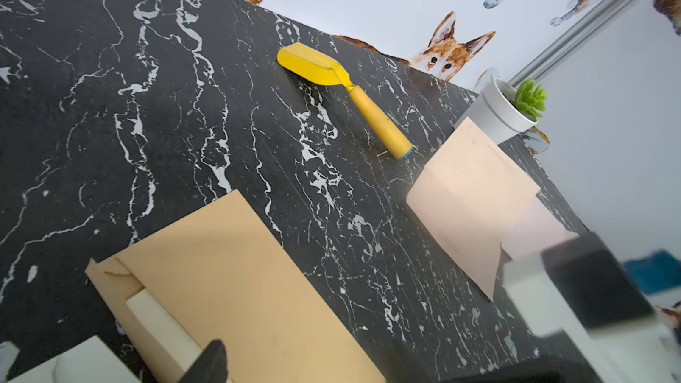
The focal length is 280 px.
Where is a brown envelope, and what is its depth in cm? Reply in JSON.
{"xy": [216, 269], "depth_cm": 19.2}
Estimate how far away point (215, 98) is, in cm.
27.0
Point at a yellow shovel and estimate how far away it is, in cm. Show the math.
Location: (304, 60)
Edge pixels: (288, 46), (412, 146)
Apparent size = sqrt((412 - 288)^2 + (146 - 46)^2) = 159 px
Real size: about 19.3 cm
Depth = focal length * real size / apparent size = 280 * 19.3 / 159 = 34.0 cm
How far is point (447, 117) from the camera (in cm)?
51.3
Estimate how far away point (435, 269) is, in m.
0.295
